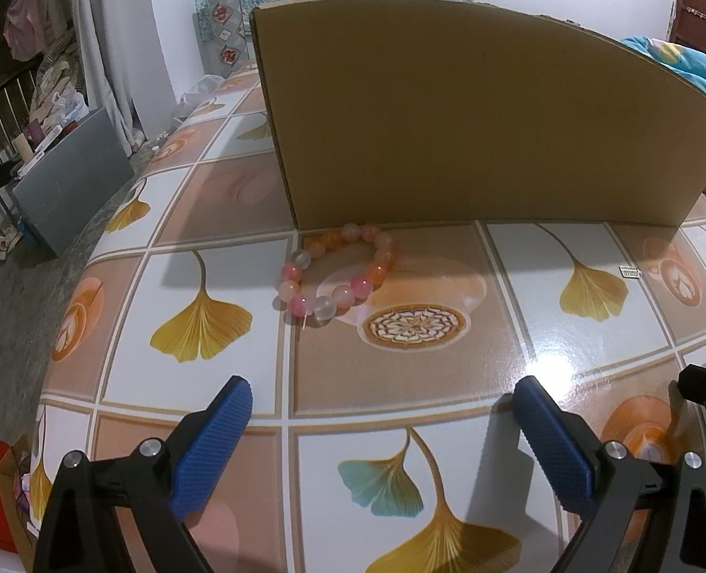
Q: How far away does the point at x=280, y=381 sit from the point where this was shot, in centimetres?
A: Roughly 12.0 cm.
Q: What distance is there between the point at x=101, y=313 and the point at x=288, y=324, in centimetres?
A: Roughly 12.0 cm.
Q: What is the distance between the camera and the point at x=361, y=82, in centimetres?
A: Roughly 10.5 cm.
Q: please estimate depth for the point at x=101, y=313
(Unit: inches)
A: Roughly 5.7 in.
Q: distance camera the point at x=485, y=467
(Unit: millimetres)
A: Roughly 93 mm.
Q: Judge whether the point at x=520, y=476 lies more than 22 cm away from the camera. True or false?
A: False.
